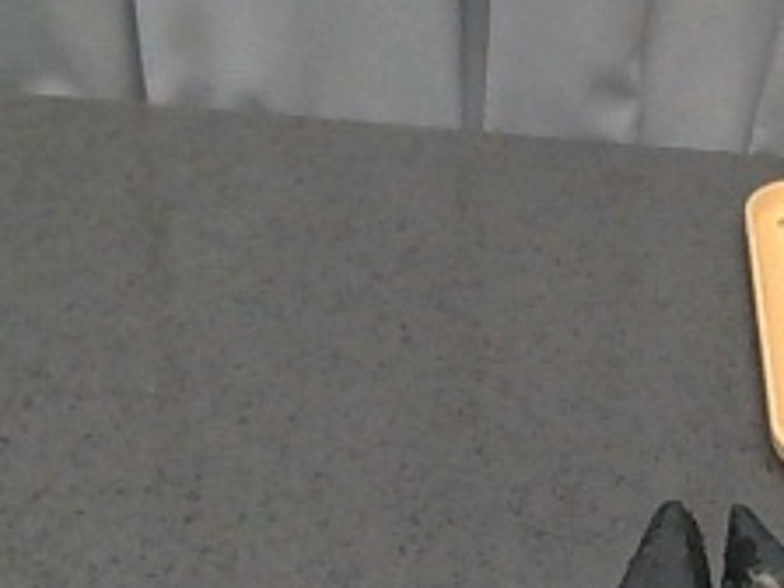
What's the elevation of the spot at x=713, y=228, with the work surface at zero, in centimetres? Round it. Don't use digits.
Zero centimetres

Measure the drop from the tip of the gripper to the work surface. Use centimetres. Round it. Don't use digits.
Twenty-seven centimetres

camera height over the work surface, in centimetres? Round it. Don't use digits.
Thirty-four centimetres

